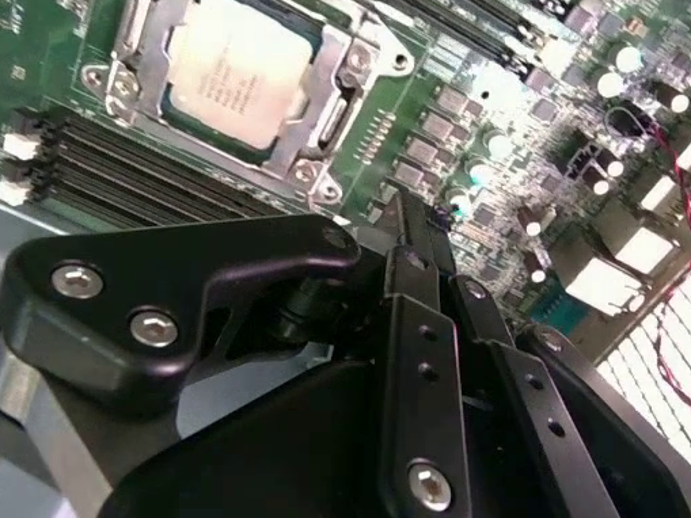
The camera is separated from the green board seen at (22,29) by 190 millimeters.
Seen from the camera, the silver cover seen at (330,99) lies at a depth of 186 millimeters.
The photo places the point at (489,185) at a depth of 204 millimeters.
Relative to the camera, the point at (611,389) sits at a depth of 105 millimeters.
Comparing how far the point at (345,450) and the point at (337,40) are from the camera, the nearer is the point at (345,450).
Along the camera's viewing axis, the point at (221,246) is 92 millimeters out.
